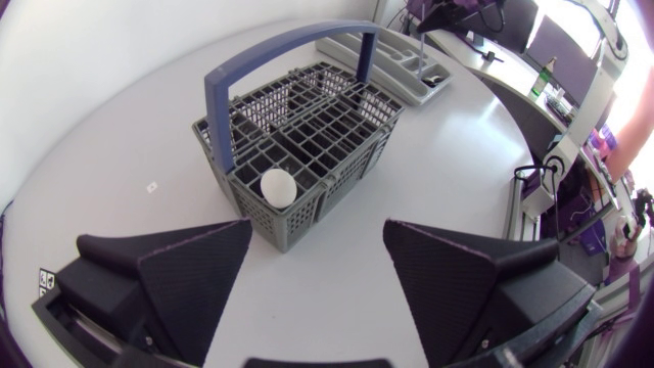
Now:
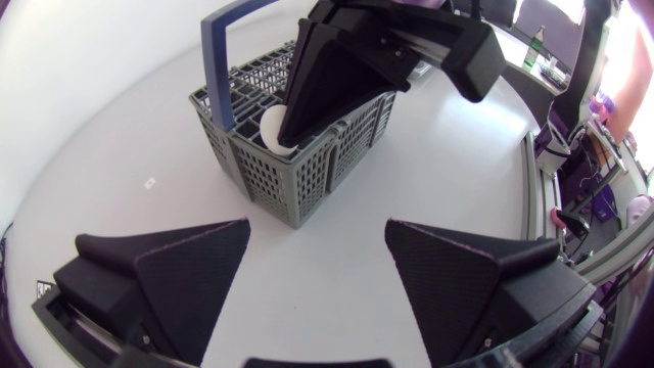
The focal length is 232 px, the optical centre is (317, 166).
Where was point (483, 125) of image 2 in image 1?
[477, 154]
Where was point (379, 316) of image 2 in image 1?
[352, 334]
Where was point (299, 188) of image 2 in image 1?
[289, 227]
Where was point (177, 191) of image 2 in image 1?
[176, 202]
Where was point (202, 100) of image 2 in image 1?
[205, 133]
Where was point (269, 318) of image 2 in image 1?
[255, 327]
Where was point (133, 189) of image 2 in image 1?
[133, 194]
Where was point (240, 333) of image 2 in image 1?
[229, 338]
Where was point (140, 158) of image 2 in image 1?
[141, 163]
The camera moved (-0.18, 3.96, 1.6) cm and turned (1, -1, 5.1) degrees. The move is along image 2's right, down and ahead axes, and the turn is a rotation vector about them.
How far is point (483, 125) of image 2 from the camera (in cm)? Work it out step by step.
Match in image 1: (477, 154)
Lens distortion: too large to triangulate
Estimated depth ≈ 39.0 cm
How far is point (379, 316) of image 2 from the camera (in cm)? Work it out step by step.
Match in image 1: (352, 334)
Lens distortion: too large to triangulate
Estimated depth ≈ 19.2 cm
